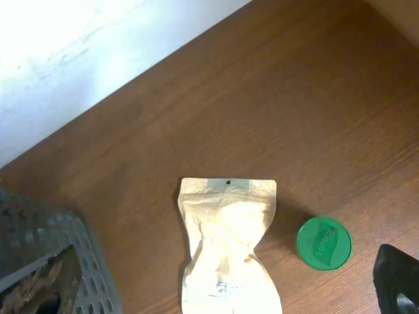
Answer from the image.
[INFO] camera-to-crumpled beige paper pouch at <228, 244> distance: 408 millimeters
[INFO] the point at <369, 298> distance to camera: 378 millimeters
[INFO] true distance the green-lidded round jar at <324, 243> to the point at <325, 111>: 231 millimeters
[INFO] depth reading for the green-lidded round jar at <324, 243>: 338 millimeters
